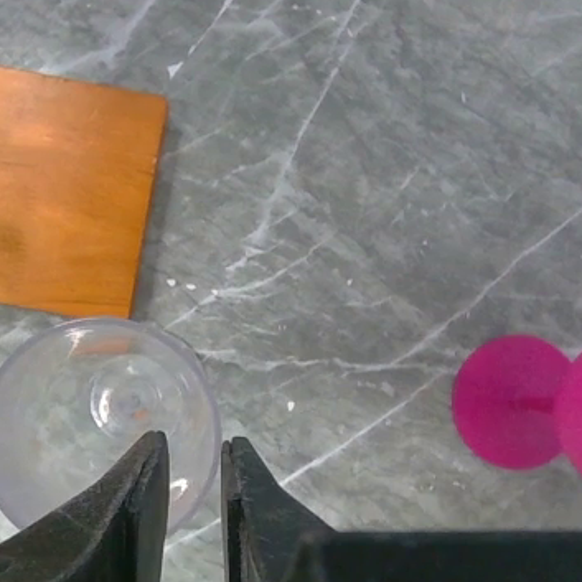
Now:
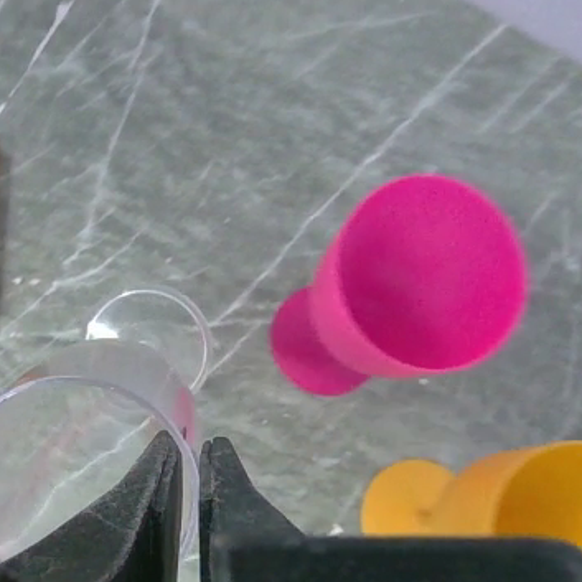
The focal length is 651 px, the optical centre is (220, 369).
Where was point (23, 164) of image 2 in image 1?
[195, 141]
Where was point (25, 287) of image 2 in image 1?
[179, 292]
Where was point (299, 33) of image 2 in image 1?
[549, 14]
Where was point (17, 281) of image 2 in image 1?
[171, 283]
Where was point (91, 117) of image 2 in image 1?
[282, 93]
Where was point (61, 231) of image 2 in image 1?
[229, 230]
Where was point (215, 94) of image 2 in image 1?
[434, 82]
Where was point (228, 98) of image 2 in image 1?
[449, 88]
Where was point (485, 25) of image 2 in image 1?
out of view
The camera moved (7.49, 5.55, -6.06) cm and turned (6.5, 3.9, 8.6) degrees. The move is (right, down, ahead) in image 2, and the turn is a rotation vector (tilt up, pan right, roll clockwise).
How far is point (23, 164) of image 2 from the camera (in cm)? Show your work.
Same point in image 1: (195, 141)
Lens distortion: small
Corrected for the turn = (195, 141) rotated by (-6.5, -3.9, -8.6) degrees = (124, 229)
Disparity in x = 124 − 23 = 101 px
Pixels from centre = 124 − 220 = -96 px
Depth = (focal length × move right − pixels from centre × move ahead) ÷ disparity = (651 × 7.49 − (-96) × (-6.06)) ÷ 101 = (4875.99 − 581.76) ÷ 101 = 4294.23 ÷ 101 = 42.5 cm
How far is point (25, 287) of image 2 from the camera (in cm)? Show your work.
Same point in image 1: (179, 292)
Lens distortion: small
Corrected for the turn = (179, 292) rotated by (-6.5, -3.9, -8.6) degrees = (129, 376)
Disparity in x = 129 − 25 = 104 px
Pixels from centre = 129 − 220 = -91 px
Depth = (focal length × move right − pixels from centre × move ahead) ÷ disparity = (651 × 7.49 − (-91) × (-6.06)) ÷ 104 = (4875.99 − 551.46) ÷ 104 = 4324.53 ÷ 104 = 41.6 cm
